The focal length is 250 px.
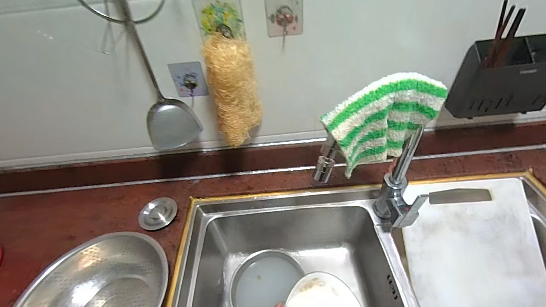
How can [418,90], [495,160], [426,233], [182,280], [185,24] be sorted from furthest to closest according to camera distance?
[495,160]
[426,233]
[182,280]
[185,24]
[418,90]

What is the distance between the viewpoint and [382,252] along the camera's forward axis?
0.544 m

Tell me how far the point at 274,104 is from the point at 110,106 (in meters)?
0.989

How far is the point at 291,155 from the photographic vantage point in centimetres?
64.2

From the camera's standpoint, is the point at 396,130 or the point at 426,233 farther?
the point at 426,233

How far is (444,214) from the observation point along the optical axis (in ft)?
1.888

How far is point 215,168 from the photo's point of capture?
0.651 meters

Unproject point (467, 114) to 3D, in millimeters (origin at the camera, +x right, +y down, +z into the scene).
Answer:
(402, -80, 526)

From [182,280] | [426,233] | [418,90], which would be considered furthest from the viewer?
[426,233]

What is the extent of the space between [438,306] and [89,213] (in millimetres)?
801

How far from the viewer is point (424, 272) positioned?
549 millimetres

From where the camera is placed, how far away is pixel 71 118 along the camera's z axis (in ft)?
3.454

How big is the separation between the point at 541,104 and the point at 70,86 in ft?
5.075

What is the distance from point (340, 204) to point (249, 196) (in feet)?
0.742

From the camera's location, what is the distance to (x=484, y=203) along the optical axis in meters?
0.578

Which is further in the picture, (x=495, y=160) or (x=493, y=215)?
(x=495, y=160)

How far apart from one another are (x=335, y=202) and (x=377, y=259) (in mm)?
152

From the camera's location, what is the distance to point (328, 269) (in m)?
0.709

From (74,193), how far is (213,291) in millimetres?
434

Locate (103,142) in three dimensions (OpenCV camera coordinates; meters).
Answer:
(-0.804, -0.051, 1.207)

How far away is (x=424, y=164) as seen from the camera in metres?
0.652

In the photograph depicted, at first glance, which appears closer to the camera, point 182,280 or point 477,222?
point 182,280

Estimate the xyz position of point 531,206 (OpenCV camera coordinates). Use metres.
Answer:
(0.595, 0.123, 0.586)
